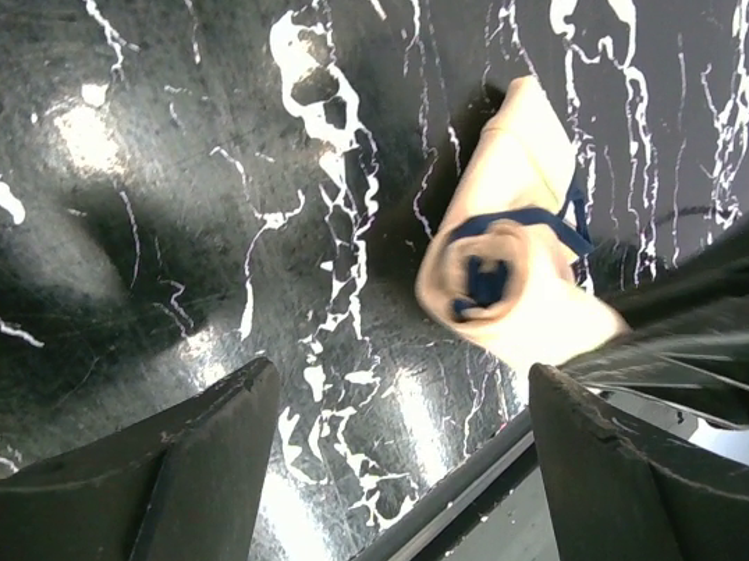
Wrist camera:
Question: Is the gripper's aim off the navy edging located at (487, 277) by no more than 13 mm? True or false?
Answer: False.

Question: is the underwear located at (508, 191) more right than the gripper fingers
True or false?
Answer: True.

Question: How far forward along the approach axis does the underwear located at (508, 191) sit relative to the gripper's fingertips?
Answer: 90 mm.

